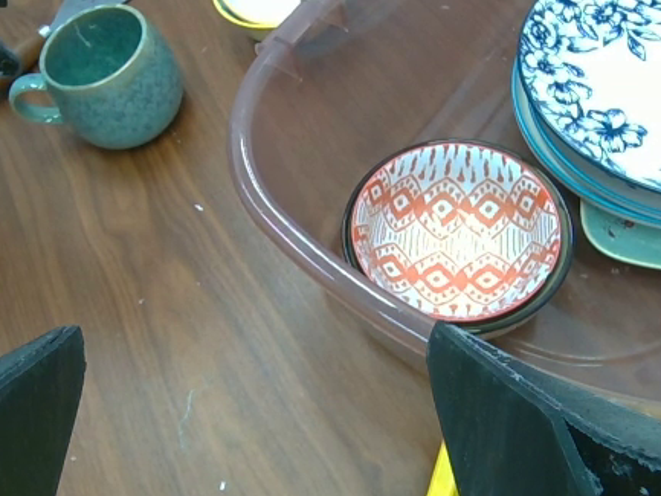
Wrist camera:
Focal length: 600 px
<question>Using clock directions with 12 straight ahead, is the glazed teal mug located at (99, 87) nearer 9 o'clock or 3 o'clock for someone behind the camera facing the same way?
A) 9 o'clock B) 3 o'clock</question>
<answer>A</answer>
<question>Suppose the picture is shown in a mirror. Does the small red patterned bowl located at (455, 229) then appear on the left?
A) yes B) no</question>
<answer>A</answer>
